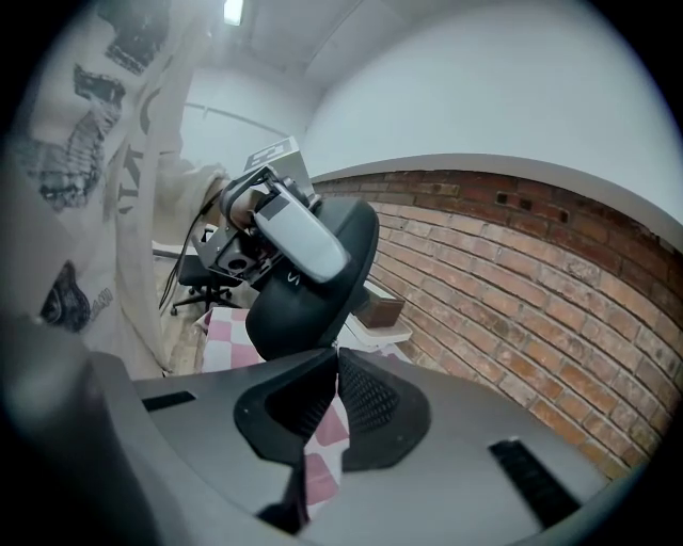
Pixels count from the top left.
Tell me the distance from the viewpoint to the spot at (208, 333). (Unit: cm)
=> 33.0 centimeters
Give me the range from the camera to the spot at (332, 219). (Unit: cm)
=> 12.5 centimeters
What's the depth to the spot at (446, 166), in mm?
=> 443 millimeters
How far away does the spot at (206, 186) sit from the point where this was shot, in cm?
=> 14.2 centimeters
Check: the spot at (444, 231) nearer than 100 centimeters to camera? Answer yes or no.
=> yes
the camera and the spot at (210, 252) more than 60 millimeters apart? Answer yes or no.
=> yes
